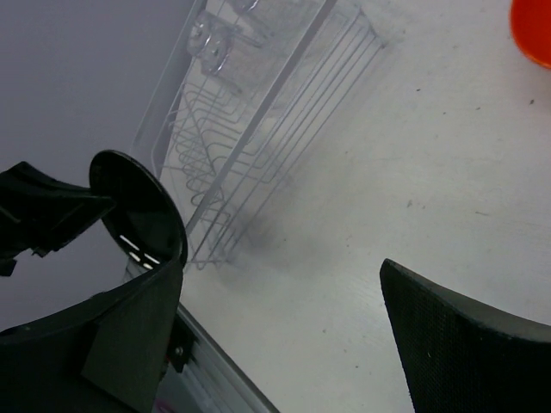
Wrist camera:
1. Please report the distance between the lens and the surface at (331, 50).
approximately 42.7 cm
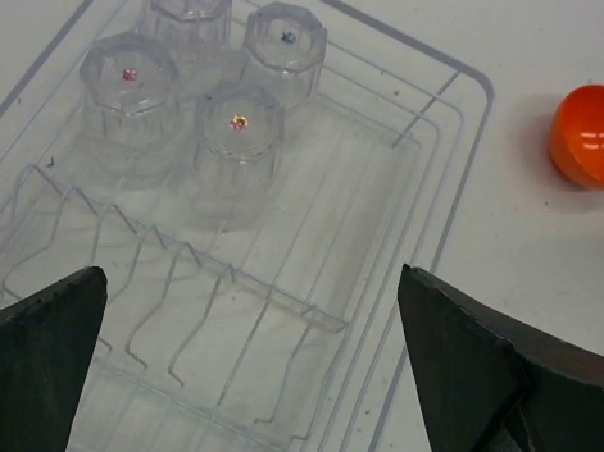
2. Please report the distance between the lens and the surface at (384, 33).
approximately 54.1 cm
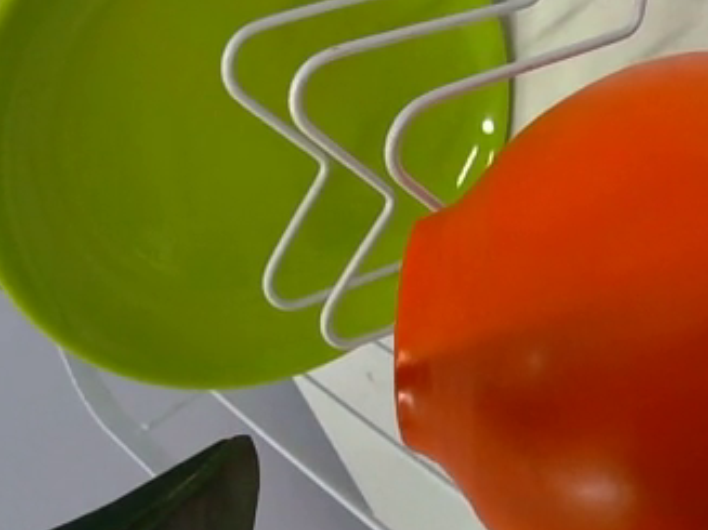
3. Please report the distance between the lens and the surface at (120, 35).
approximately 20.7 cm
